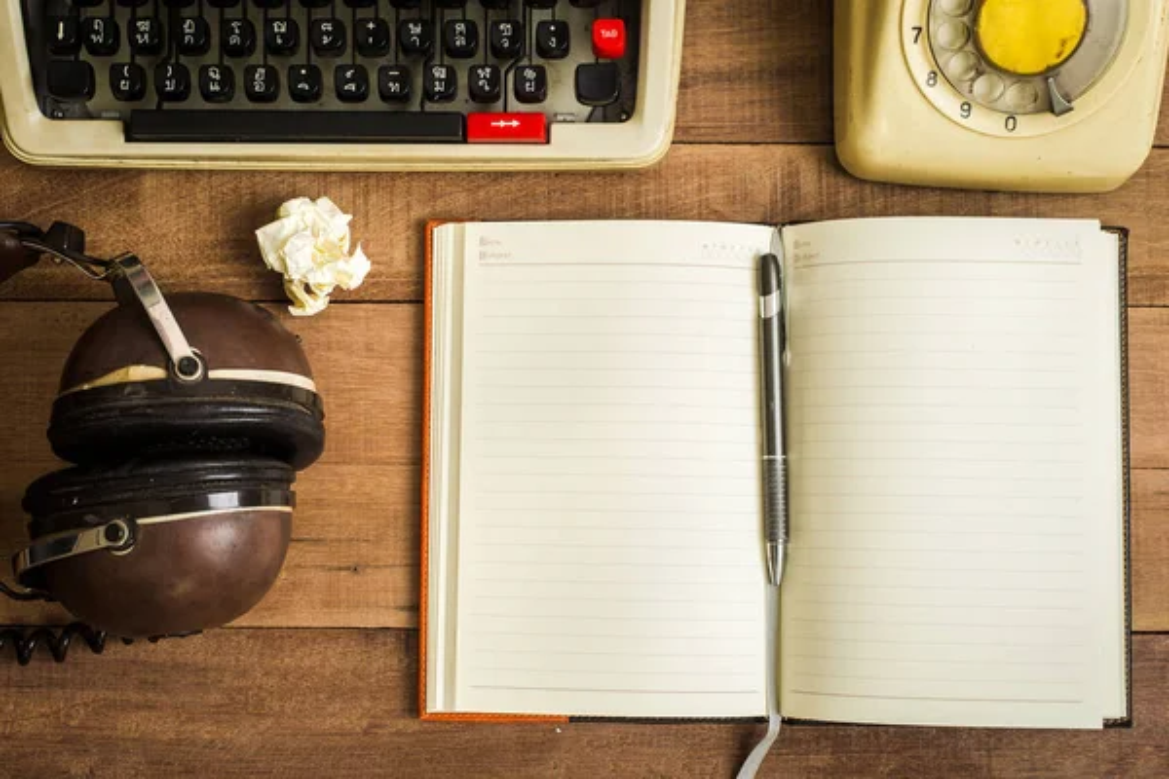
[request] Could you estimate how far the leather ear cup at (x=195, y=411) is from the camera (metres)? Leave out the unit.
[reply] 0.673
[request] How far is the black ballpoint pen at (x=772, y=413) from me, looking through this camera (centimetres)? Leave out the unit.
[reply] 76.6
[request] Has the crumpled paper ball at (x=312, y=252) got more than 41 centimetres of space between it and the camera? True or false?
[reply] true
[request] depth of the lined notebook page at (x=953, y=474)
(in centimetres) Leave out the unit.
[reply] 75.8
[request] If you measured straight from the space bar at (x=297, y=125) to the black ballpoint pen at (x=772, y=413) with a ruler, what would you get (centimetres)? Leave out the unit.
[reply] 23.4
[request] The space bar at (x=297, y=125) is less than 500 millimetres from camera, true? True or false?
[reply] false
